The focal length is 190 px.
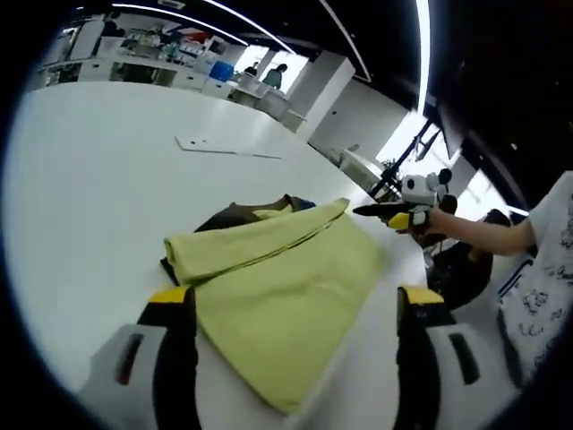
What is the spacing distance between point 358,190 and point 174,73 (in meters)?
2.190

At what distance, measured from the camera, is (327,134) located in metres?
5.045

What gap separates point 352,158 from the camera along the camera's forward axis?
221.3cm

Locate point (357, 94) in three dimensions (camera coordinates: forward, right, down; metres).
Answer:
(4.415, 1.775, -3.261)

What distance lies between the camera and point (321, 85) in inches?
144.54

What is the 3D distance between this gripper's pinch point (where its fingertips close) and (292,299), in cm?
7.3

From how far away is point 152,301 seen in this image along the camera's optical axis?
7.5 centimetres

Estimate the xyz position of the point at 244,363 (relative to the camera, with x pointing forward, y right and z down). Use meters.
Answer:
(0.105, -0.038, 0.117)

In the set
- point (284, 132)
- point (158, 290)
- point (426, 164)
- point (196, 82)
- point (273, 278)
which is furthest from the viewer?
point (426, 164)

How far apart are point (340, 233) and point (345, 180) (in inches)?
18.49

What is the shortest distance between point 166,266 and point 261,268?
100 mm

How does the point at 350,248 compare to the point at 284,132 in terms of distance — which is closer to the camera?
the point at 350,248

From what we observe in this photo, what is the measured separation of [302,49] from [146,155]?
6.276m

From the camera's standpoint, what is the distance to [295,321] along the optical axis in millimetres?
163

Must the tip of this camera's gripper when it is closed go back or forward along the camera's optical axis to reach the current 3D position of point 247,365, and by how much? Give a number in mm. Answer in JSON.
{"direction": "back", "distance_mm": 20}

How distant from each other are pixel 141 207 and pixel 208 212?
0.087 meters

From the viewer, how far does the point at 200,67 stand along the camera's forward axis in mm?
1872

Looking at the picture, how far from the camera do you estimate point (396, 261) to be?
42.6cm

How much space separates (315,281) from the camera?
223 mm

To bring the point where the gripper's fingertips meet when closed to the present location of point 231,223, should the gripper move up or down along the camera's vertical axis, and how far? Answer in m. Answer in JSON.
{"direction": "up", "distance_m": 0.034}

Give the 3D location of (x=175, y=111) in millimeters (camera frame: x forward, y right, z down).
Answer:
(401, -337, -277)

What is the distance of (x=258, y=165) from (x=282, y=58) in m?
6.788

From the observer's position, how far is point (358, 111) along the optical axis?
4520 millimetres

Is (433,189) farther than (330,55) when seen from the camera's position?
No

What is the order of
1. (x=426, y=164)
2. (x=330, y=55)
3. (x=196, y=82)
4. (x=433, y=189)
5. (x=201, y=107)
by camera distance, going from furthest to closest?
(x=426, y=164) → (x=330, y=55) → (x=196, y=82) → (x=201, y=107) → (x=433, y=189)

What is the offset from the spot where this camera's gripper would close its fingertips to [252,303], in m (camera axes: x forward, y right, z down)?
(0.031, -0.036, 0.035)

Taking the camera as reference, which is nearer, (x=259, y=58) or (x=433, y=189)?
(x=433, y=189)
